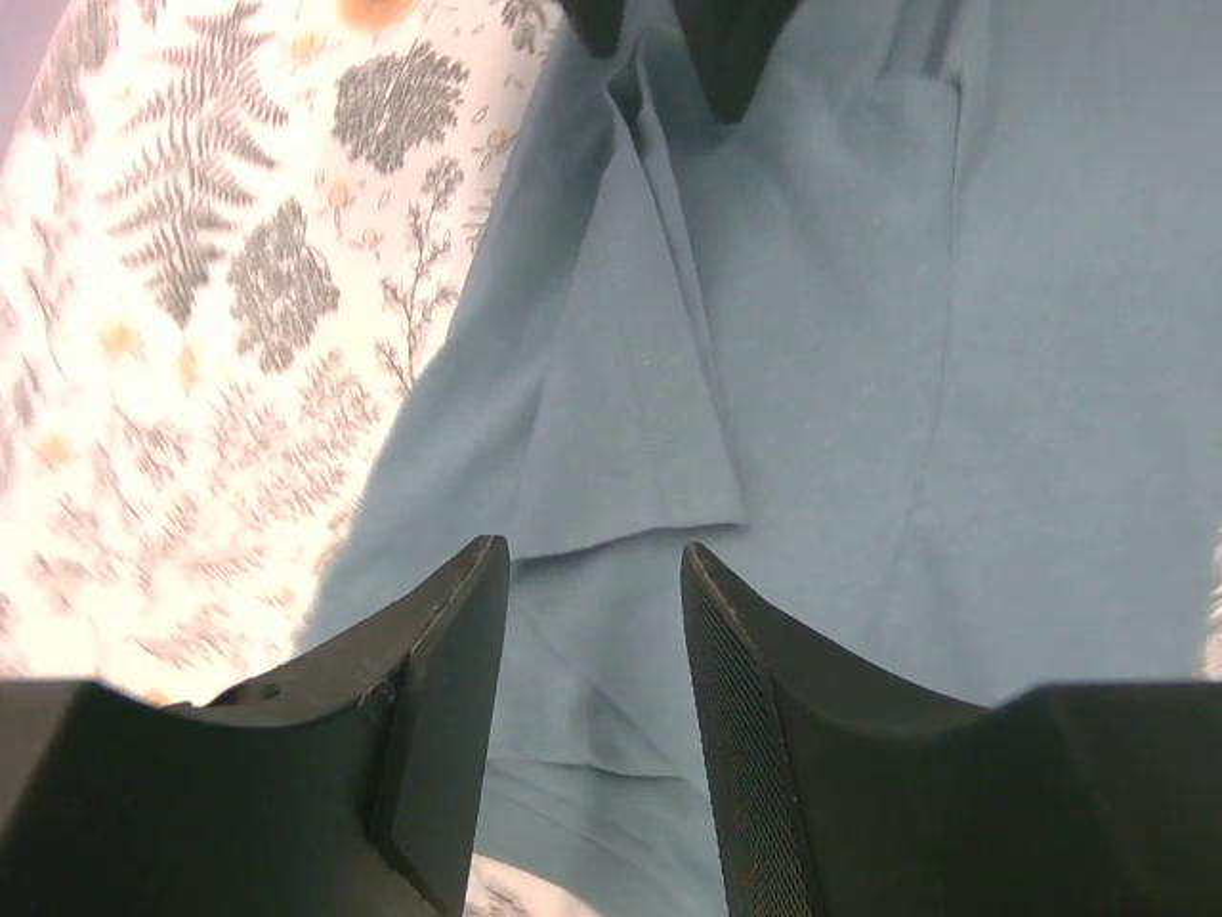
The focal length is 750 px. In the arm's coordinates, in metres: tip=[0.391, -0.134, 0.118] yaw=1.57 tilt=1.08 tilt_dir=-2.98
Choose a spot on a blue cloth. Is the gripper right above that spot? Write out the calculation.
Blue cloth: pixel (875, 339)
Where the gripper would land: (680, 572)
Gap right in the image ≈ 0.063 m
Gap up in the image ≈ 0.072 m
Image right, in the arm's axes = (cos(yaw), sin(yaw)) = (cos(1.57), sin(1.57)) = (0.001, 1.000)
Image up, in the arm's axes = (-sin(yaw), cos(yaw)) = (-1.000, 0.001)
Move = gap right × image right + gap up × image up = 0.063 × (0.001, 1.000) + 0.072 × (-1.000, 0.001) = (-0.072, 0.063) m
New position = tip + move = (0.391, -0.134) + (-0.072, 0.063) = (0.319, -0.071) m
Distance to move = √((-0.072)² + 0.063²) = 0.096 m
Lined up (within 0.02 m)? 0.096 ≥ 0.02, so no
